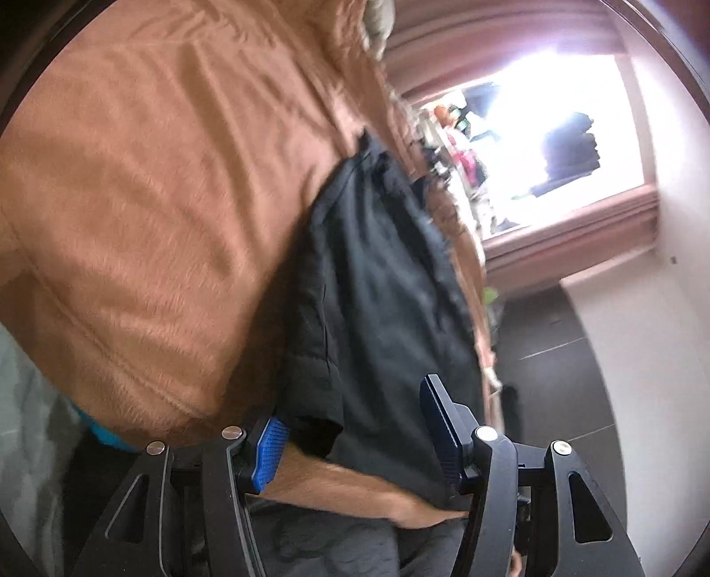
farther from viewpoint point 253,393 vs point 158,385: point 253,393
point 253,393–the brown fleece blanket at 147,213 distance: 99 mm
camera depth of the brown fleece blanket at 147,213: 89 mm
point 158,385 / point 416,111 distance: 1810 mm
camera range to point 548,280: 1906 mm
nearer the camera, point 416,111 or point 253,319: point 253,319
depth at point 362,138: 474 mm
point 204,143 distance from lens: 128 mm
